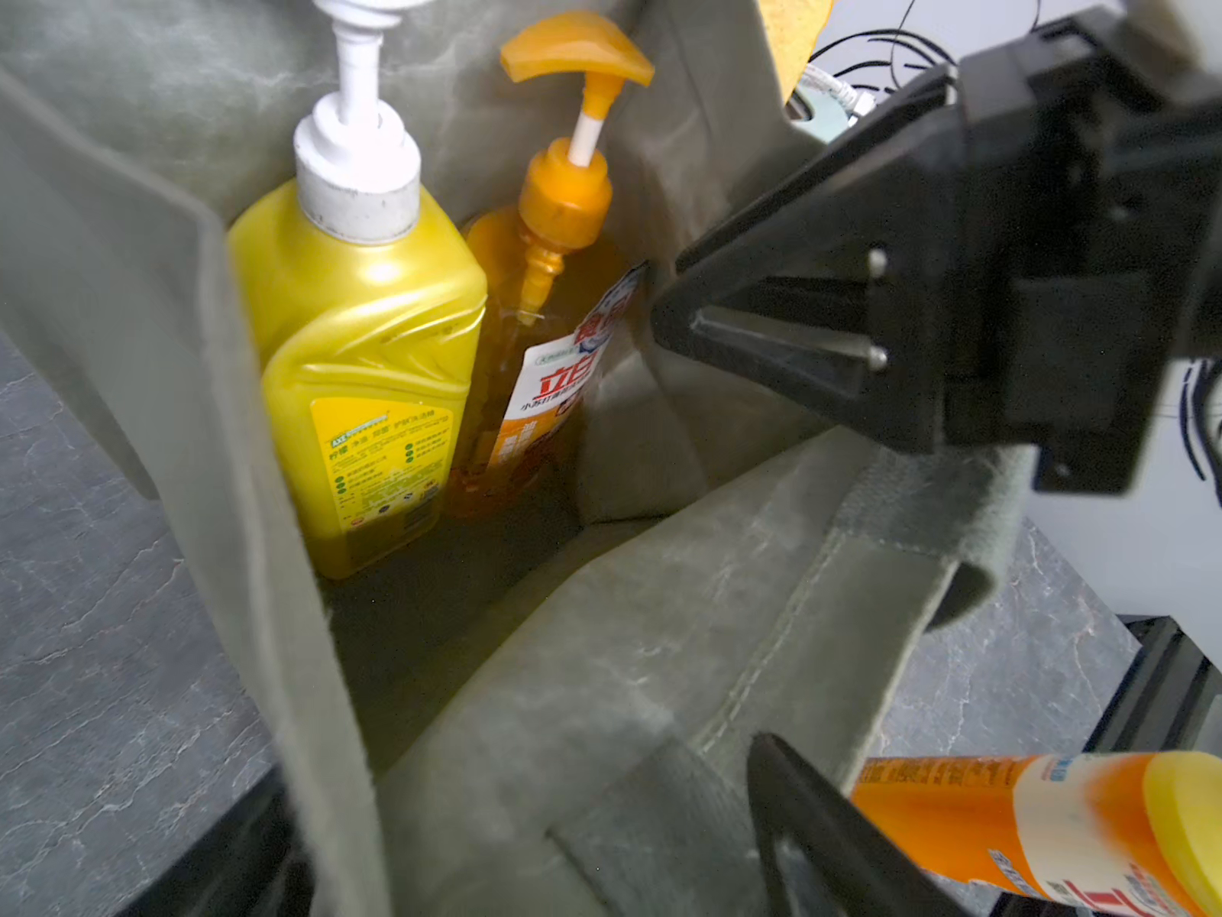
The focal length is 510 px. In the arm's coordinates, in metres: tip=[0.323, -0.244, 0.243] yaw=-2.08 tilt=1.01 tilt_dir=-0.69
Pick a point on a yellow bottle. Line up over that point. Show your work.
Yellow bottle: pixel (360, 278)
Spot straight below the gripper: (423, 767)
Offset right in the picture ≈ -0.051 m
Offset up in the picture ≈ 0.118 m
Picture right, in the arm's axes = (cos(yaw), sin(yaw)) = (cos(-2.08), sin(-2.08)) = (-0.487, -0.873)
Picture up, in the arm's axes = (-sin(yaw), cos(yaw)) = (0.873, -0.487)
Move = offset right × picture right + offset up × picture up = -0.051 × (-0.487, -0.873) + 0.118 × (0.873, -0.487) = (0.128, -0.013) m
Goal = tip + move = (0.323, -0.244) + (0.128, -0.013) = (0.451, -0.257) m
Distance to move = √(0.128² + (-0.013)²) = 0.129 m
Already lined up (within 0.02 m)? 0.129 ≥ 0.02, so no
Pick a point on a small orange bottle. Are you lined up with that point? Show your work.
Small orange bottle: pixel (1139, 835)
Spot straight below the gripper: (423, 767)
Offset right in the picture ≈ 0.242 m
Offset up in the picture ≈ -0.023 m
Picture right, in the arm's axes = (cos(yaw), sin(yaw)) = (cos(-2.08), sin(-2.08)) = (-0.487, -0.873)
Picture up, in the arm's axes = (-sin(yaw), cos(yaw)) = (0.873, -0.487)
Move = offset right × picture right + offset up × picture up = 0.242 × (-0.487, -0.873) + (-0.023) × (0.873, -0.487) = (-0.138, -0.200) m
Goal = tip + move = (0.323, -0.244) + (-0.138, -0.200) = (0.185, -0.444) m
Distance to move = √((-0.138)² + (-0.200)²) = 0.243 m
Lined up (within 0.02 m)? 0.243 ≥ 0.02, so no
